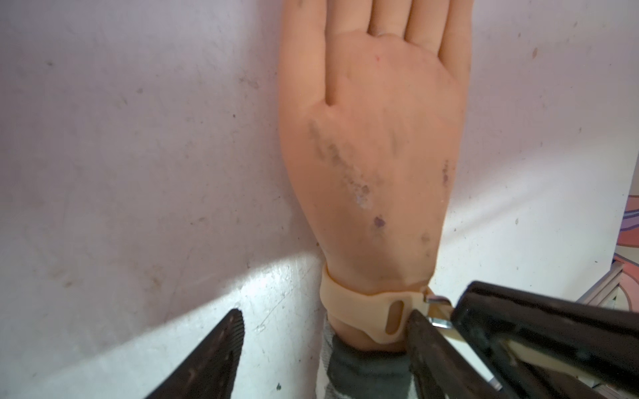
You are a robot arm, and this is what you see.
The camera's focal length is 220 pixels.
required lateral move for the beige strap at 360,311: Right
